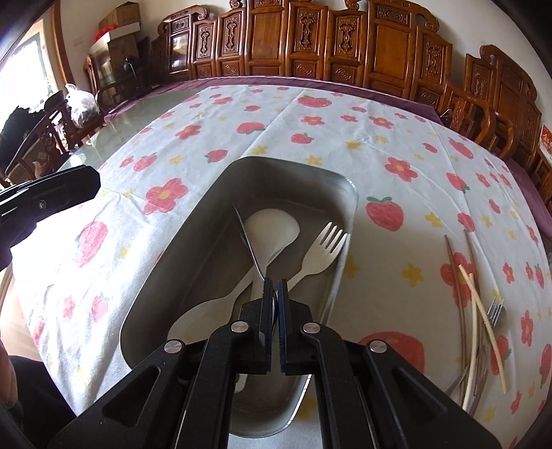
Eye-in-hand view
Is point <400, 322> more in the foreground than point <405, 188>?
Answer:
Yes.
Is point <113, 259> more in the foreground than point <240, 300>?
Answer:
No.
Where along the depth axis is point <271, 250>, counting from the camera?
Answer:
About 18.0cm.
What's the distance to point <280, 172> from the camera position?
Answer:
About 20.3cm.
In this picture, how far from the camera is point <312, 273>?
Answer:
About 17.9cm.
How much is the distance from point <113, 259> to point <280, 172>?
Answer:
About 21.9cm.
